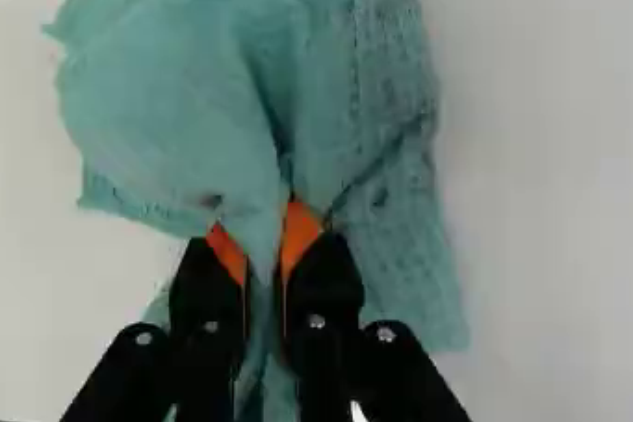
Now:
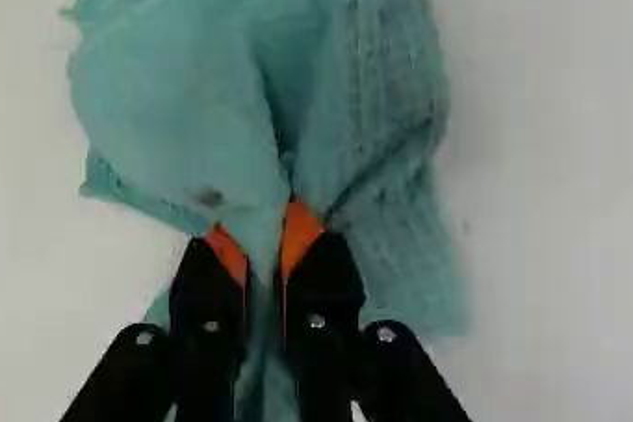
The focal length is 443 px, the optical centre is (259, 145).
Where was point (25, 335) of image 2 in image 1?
out of view
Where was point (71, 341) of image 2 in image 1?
out of view
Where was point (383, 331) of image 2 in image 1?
on the gripper
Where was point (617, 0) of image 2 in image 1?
out of view
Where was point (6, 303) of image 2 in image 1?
out of view
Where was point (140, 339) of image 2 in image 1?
on the gripper
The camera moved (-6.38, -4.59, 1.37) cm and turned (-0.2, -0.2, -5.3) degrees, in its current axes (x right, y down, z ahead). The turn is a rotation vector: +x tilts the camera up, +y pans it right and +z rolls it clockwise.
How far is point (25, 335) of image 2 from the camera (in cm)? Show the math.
Match in image 1: out of view, so can't triangulate
Estimated depth ~ 24.4 cm
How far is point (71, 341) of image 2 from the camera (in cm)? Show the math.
Match in image 1: out of view, so can't triangulate
Estimated depth ~ 23.7 cm
